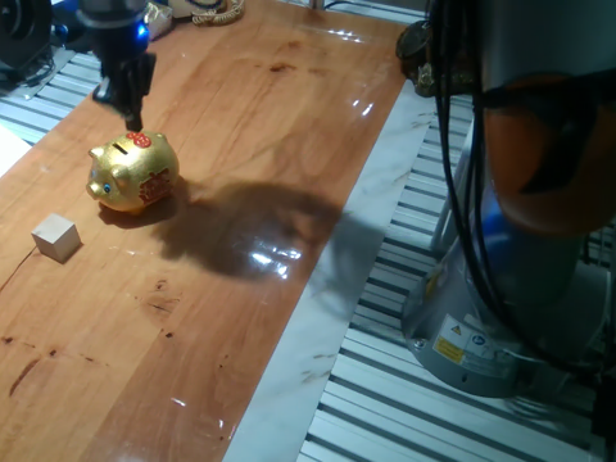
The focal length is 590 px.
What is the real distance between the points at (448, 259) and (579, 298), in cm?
14.3
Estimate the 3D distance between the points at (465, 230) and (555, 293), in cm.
11.6
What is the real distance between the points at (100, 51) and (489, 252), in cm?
52.2
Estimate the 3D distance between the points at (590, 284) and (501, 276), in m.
0.105
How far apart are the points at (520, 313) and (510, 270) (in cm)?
5.2
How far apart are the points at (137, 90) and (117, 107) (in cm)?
5.3
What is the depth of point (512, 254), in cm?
65.7
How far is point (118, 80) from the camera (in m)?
0.761
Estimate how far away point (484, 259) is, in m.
0.670
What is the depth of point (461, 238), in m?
0.699
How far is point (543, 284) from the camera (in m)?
0.646
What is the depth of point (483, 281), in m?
0.669
